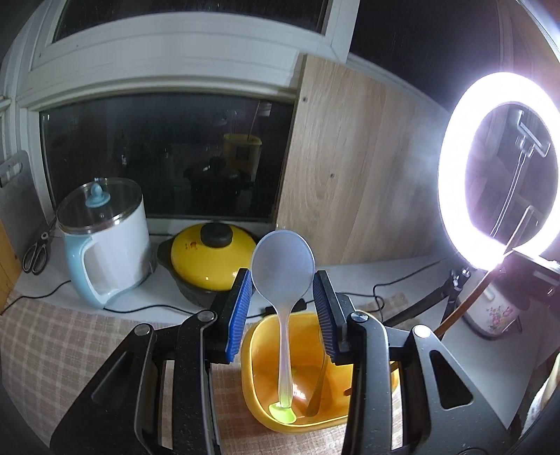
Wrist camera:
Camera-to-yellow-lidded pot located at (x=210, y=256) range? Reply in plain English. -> 0.292 m, roughly.
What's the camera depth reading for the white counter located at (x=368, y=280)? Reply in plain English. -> I'd estimate 0.460 m.
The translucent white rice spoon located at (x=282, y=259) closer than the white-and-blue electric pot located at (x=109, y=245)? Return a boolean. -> true
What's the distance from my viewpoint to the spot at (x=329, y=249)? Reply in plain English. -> That's 0.457 m.
